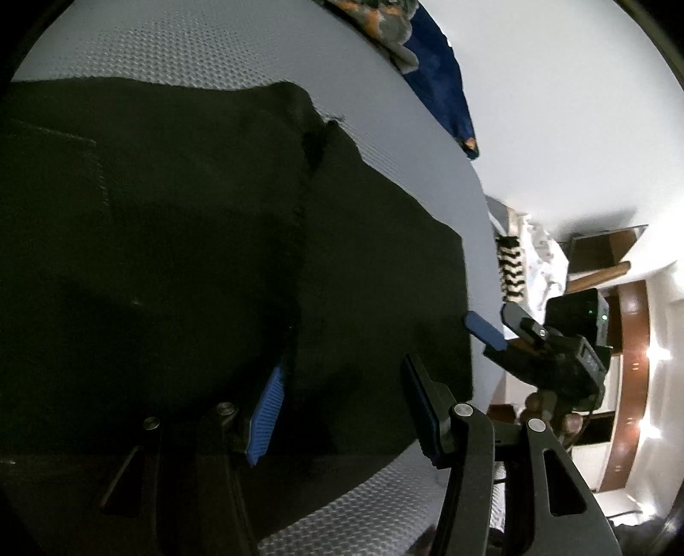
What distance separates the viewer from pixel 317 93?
17.4 centimetres

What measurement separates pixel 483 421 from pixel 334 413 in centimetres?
8.3

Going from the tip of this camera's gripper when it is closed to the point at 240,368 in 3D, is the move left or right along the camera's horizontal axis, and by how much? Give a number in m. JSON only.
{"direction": "left", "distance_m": 0.041}

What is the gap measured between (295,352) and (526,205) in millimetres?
1208

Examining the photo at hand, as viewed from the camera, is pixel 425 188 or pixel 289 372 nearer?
pixel 289 372

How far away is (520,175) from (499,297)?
51.7cm

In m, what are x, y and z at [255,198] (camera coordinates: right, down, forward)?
(-0.041, -0.042, 0.114)

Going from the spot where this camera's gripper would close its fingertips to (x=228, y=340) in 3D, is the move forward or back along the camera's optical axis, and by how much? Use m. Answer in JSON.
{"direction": "back", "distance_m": 0.034}

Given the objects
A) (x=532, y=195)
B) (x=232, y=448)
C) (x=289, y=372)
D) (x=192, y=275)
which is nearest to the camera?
(x=232, y=448)

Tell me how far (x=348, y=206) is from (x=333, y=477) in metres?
0.165

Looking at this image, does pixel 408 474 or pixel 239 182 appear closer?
pixel 239 182

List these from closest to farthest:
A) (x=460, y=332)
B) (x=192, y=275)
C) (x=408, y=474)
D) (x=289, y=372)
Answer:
(x=192, y=275)
(x=289, y=372)
(x=408, y=474)
(x=460, y=332)

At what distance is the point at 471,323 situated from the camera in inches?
8.77

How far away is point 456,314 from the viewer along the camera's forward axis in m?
0.272

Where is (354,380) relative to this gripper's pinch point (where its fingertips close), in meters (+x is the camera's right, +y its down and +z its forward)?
(0.007, 0.018, 0.015)

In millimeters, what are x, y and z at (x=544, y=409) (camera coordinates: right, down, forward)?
(193, 115, 176)

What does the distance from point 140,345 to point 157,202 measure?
0.053 metres

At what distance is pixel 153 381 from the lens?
0.233ft

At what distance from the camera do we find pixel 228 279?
0.330 ft

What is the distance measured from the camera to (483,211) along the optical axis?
60.3cm

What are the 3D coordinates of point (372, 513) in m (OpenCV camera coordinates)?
(0.023, 0.166, 0.141)

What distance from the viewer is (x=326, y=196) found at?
15.1 cm

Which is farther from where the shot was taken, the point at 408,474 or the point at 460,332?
the point at 460,332

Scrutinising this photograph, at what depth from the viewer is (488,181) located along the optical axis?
0.803 m

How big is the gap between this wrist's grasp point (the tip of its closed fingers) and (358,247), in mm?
71

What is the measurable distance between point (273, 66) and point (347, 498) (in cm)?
30.6

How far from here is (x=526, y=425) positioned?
6.5 centimetres
